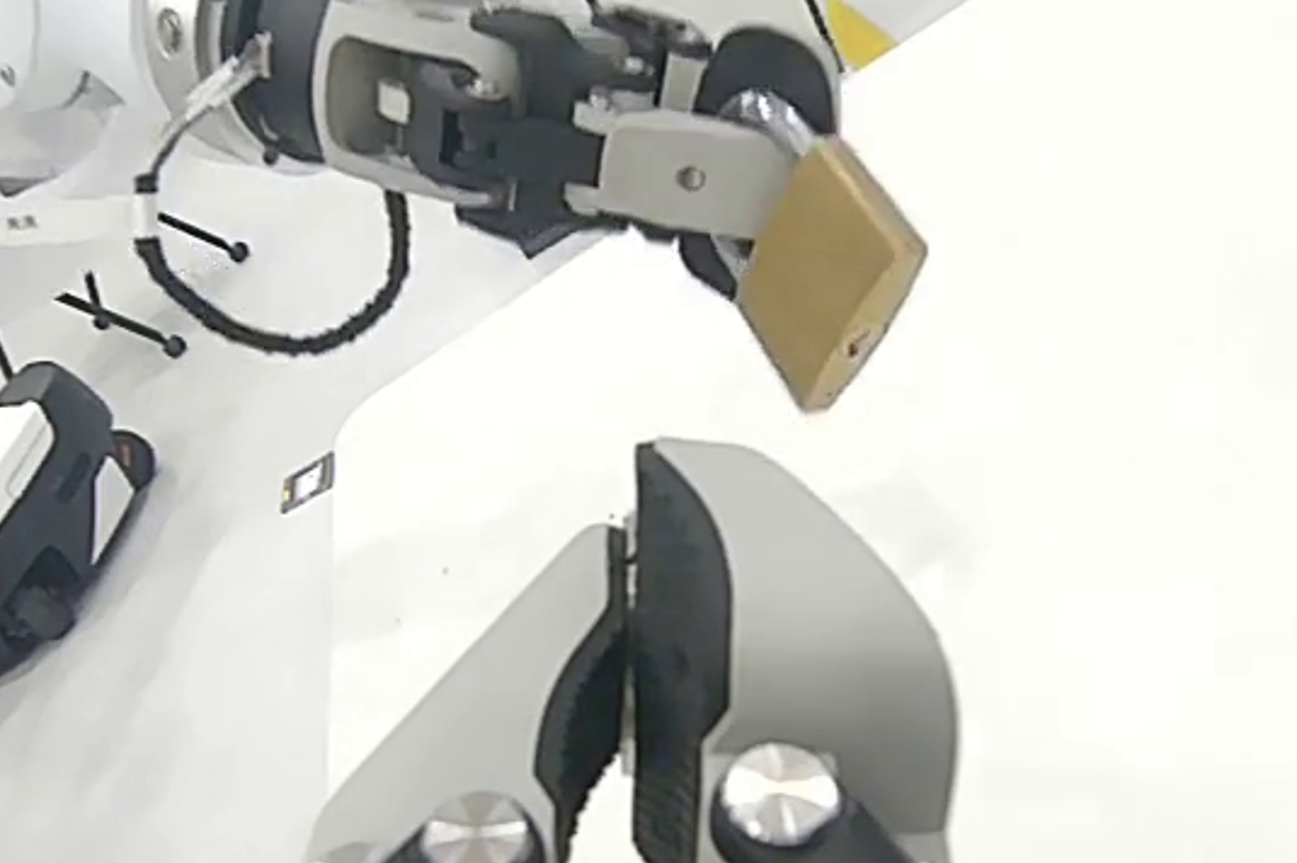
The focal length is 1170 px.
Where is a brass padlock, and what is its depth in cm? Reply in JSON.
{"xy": [837, 272], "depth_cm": 22.4}
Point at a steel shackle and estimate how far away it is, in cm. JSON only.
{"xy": [769, 110], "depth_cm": 23.9}
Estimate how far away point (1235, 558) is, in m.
0.316
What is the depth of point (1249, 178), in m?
0.411
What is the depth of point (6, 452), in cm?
229.1
